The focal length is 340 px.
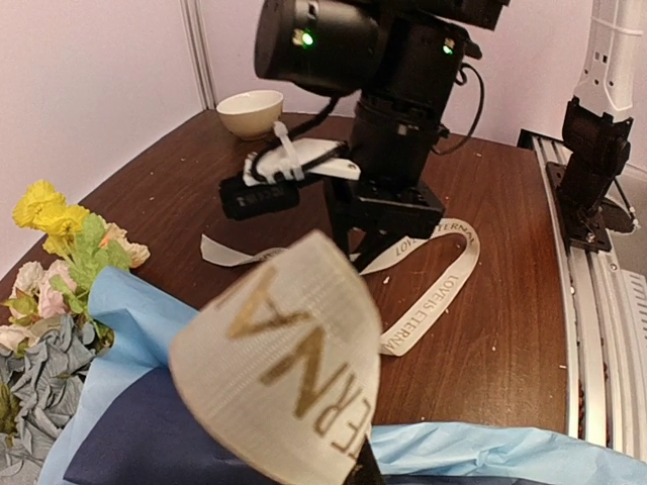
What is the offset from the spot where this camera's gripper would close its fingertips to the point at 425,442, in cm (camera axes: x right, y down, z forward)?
(4.8, 4.7, 6.3)

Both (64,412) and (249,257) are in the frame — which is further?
(249,257)

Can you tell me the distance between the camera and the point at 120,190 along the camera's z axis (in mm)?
480

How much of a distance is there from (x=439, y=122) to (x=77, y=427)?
263 mm

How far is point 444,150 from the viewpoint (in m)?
0.50

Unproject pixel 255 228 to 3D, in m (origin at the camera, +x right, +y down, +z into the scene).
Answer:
(-0.088, -0.028, 0.384)

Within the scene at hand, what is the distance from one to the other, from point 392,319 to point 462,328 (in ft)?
0.20

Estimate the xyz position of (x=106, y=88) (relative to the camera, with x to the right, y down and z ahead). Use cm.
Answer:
(-41.4, -30.2, 48.2)

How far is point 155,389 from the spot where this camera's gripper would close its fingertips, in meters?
0.11

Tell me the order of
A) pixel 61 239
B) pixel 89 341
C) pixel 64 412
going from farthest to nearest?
pixel 61 239 → pixel 89 341 → pixel 64 412

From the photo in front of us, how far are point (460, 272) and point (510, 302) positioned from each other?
0.06 m

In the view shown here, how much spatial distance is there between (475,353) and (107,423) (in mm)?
261

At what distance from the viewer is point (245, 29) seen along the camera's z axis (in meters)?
0.60

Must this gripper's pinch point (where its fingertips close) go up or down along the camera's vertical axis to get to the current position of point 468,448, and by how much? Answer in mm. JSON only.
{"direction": "down", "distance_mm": 50}

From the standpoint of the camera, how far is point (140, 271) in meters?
0.35

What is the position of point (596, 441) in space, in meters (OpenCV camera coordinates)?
(0.209, 0.149, 0.183)

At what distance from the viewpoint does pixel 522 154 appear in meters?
0.49

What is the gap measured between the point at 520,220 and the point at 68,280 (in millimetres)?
470

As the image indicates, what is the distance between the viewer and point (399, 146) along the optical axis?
0.650 feet

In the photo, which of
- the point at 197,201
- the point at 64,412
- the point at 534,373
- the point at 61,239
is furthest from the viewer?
the point at 197,201

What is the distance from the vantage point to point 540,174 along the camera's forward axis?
0.45 meters

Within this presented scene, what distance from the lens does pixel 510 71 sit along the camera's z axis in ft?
1.60

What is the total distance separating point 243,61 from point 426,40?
64.3cm

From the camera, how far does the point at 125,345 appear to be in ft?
0.60

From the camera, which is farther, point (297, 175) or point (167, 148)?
point (167, 148)

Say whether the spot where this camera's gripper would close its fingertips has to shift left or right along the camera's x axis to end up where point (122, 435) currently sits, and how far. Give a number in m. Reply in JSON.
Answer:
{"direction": "left", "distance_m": 0.094}

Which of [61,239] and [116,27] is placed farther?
[116,27]
